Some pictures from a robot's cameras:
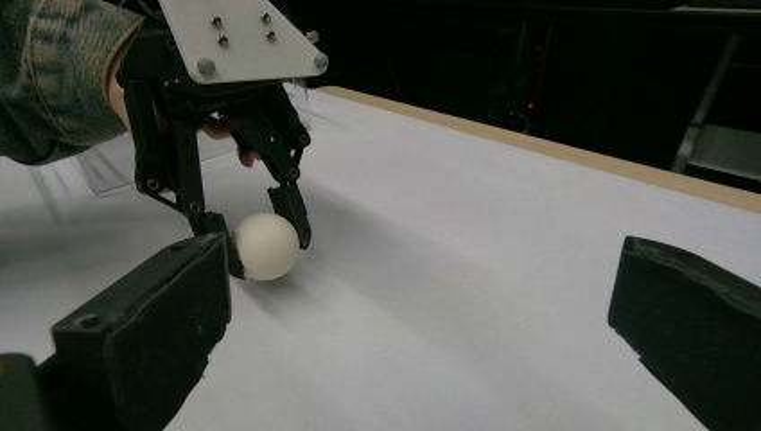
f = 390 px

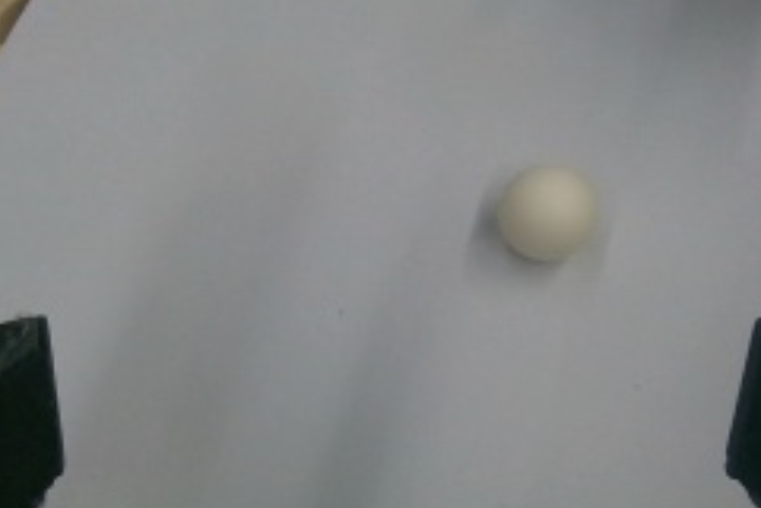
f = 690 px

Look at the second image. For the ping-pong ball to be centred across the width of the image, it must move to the left.
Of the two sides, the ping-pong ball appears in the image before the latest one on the left.
